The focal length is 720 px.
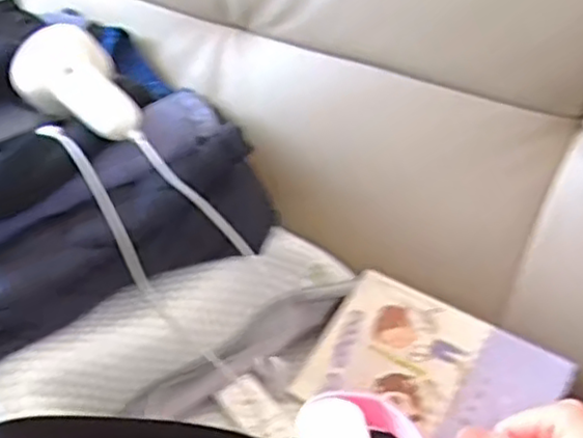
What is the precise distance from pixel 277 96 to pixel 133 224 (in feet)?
0.804

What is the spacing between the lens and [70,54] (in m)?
0.623

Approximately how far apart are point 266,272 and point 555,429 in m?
0.309

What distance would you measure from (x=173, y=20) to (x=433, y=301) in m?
0.443

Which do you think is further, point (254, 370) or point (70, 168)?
point (254, 370)

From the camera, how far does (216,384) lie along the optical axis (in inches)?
24.59

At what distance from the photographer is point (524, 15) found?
58.4cm

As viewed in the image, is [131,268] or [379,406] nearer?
[379,406]

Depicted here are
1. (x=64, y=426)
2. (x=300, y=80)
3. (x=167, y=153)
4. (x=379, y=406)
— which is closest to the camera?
(x=379, y=406)

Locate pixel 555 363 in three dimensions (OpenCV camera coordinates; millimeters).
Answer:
(216, 118, 591)

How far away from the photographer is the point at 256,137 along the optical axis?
2.430 ft

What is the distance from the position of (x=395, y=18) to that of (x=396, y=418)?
0.372 metres

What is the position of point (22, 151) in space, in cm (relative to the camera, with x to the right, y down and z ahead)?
(-21.1, -5.3, 55.8)

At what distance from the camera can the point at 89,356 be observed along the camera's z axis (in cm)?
54.2

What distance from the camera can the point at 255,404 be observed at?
59.1 centimetres

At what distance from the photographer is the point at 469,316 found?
2.099 feet

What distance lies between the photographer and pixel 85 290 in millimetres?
540

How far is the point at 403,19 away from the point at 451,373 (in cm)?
31.6

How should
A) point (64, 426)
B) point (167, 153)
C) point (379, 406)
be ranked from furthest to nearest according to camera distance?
point (167, 153) → point (64, 426) → point (379, 406)

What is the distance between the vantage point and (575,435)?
0.411 m

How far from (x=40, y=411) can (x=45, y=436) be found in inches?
0.74

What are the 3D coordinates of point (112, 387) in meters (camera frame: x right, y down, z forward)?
(-0.139, 0.131, 0.552)

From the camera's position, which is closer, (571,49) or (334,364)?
(571,49)
